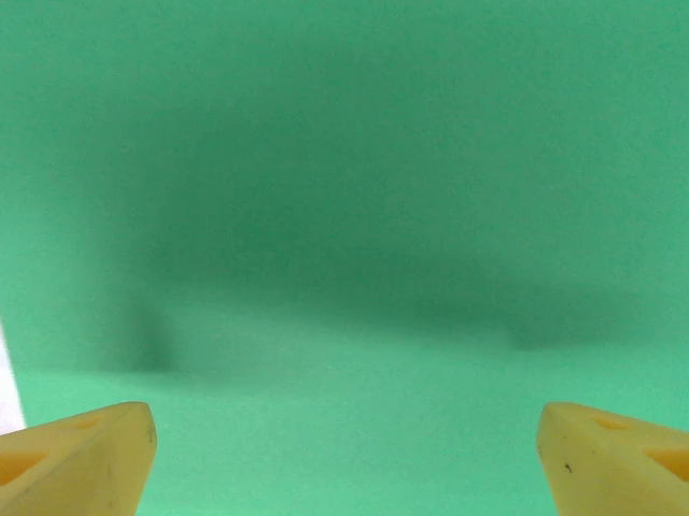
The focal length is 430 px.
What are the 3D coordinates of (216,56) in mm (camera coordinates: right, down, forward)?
(-26, -42, 86)

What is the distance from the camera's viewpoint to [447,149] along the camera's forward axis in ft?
0.313

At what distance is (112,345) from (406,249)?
7.7 centimetres

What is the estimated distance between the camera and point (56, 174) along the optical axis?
9.1 cm

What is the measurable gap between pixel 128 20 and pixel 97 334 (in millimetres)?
71

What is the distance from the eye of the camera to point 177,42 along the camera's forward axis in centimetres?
8.5

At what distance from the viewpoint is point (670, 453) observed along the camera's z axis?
7.0cm

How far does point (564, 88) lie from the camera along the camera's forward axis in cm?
9.3

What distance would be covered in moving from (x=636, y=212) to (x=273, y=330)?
95 millimetres

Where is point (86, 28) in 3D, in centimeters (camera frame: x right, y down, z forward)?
(-5.1, -4.6, 8.3)

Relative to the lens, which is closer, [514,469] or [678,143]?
[678,143]

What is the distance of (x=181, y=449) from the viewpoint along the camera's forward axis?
0.116 metres

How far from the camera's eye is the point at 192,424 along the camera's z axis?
0.372ft

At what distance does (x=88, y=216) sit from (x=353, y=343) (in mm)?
69

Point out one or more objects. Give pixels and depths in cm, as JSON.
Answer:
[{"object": "green sheet", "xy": [345, 215], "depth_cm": 9.9}]

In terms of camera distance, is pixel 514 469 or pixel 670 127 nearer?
pixel 670 127

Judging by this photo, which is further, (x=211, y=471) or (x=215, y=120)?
(x=211, y=471)

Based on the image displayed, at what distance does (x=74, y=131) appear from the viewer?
0.089m
